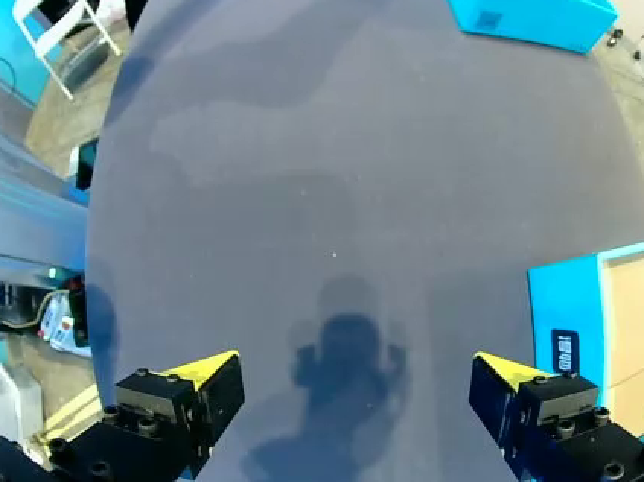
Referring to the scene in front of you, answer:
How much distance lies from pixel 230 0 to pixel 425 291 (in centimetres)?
62.8

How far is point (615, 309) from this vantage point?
325mm

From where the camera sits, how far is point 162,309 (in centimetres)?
38.9

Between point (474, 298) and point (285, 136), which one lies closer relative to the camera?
point (474, 298)

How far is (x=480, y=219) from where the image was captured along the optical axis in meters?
0.373

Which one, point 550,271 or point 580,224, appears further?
point 580,224

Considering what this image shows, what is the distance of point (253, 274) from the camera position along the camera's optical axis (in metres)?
0.386

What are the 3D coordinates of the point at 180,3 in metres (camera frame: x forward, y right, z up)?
(0.500, -0.322, 0.503)

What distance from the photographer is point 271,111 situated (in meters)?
0.423

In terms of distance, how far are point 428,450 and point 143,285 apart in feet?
1.436

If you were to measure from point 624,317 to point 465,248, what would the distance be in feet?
1.030

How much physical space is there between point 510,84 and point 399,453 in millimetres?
567

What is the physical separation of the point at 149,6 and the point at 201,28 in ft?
0.757

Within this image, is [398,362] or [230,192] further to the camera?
[230,192]

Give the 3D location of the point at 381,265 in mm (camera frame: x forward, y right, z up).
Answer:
(375, 70, -29)

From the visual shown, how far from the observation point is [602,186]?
1.189 feet

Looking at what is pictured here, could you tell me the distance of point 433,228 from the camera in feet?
1.235

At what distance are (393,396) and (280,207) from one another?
270 millimetres

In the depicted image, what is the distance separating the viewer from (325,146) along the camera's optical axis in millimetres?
406

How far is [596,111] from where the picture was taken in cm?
38.4

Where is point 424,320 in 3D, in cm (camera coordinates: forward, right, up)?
(35.9, 12.0, -9.5)
